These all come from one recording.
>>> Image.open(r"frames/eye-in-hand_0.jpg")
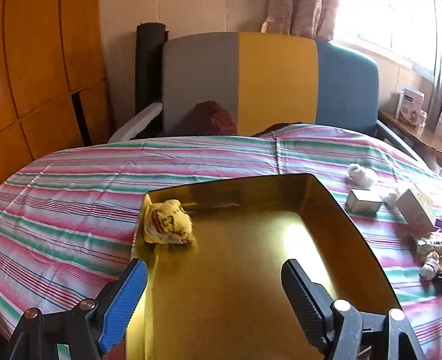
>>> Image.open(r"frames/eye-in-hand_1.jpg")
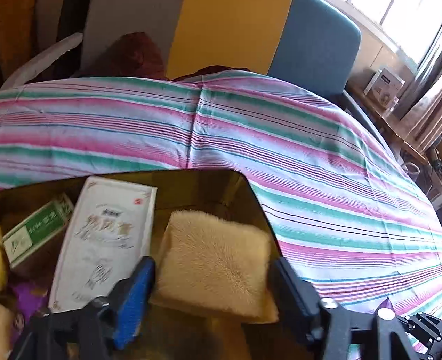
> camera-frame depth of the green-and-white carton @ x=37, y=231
Approx. 10.9 centimeters.
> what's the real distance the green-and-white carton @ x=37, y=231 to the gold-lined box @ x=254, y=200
Approx. 16.8 centimeters.
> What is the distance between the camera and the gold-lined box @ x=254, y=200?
Approx. 16.1 centimeters.
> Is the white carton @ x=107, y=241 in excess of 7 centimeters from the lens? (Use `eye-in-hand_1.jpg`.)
Yes.
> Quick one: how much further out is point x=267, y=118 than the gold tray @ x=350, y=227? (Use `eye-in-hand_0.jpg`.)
Approx. 72.8 centimeters.
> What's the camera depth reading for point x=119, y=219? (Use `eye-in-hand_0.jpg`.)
Approx. 33.2 centimeters.
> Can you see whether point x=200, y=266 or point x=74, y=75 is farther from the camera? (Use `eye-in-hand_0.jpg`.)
Point x=74, y=75.
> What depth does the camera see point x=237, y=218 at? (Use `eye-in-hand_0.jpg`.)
Approx. 32.8 centimeters.
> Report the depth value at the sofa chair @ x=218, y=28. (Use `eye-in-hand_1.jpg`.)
Approx. 63.4 centimeters.
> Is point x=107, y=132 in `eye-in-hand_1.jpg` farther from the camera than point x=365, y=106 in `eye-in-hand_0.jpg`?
No.
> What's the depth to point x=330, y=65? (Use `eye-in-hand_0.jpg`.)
Approx. 83.0 centimeters.
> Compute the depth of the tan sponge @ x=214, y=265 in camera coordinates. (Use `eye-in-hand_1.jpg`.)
Approx. 10.0 centimeters.
